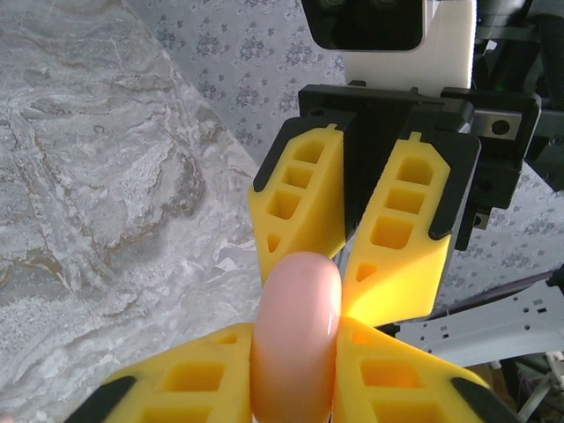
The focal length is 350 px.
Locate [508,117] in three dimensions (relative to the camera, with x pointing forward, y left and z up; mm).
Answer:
(126, -82, 35)

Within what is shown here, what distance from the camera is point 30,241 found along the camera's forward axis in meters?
0.306

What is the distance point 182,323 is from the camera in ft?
1.278

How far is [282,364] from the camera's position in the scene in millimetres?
73

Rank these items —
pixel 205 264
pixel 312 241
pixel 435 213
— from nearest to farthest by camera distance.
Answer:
pixel 435 213 → pixel 312 241 → pixel 205 264

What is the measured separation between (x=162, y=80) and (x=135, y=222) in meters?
0.264

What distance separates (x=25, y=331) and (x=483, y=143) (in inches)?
13.53

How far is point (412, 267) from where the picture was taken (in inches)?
3.79

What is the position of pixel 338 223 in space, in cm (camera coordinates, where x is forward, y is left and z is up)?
(14.6, -2.2, -0.5)

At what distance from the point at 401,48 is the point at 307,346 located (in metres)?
0.100

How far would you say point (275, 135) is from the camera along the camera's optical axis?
2.291ft

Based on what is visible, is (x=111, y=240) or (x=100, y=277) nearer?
(x=100, y=277)

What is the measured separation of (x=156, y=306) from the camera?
0.373 meters

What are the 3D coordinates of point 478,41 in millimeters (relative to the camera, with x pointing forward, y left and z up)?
(179, -101, 89)

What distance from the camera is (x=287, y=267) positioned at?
0.087 metres

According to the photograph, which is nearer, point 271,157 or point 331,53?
point 271,157

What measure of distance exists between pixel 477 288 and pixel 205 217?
0.634 meters

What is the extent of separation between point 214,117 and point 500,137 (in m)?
0.542

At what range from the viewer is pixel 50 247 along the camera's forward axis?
31.6cm

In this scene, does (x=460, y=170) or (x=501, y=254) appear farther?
(x=501, y=254)

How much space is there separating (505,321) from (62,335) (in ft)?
1.458

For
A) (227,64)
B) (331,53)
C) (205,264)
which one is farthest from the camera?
(227,64)

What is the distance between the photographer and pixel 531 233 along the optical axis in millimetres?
673
